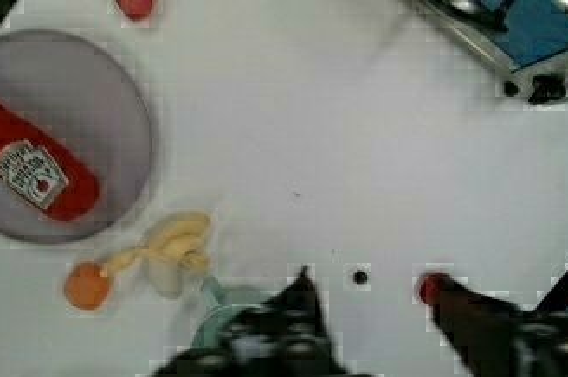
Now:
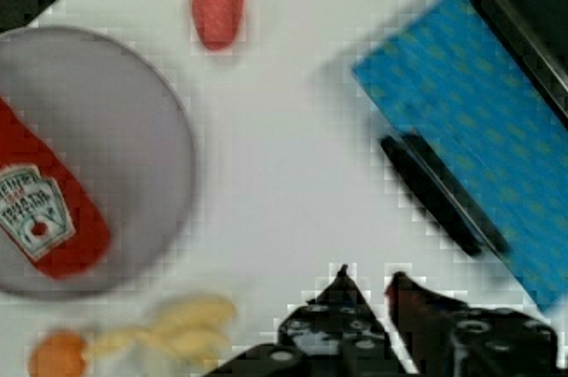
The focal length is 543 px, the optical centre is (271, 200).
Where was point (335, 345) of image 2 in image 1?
on the gripper
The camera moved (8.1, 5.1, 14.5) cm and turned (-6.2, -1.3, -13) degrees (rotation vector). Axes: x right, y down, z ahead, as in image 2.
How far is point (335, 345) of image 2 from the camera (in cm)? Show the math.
Same point in image 1: it moves with the camera, so can't triangulate
Depth by eye ≈ 11.8 cm
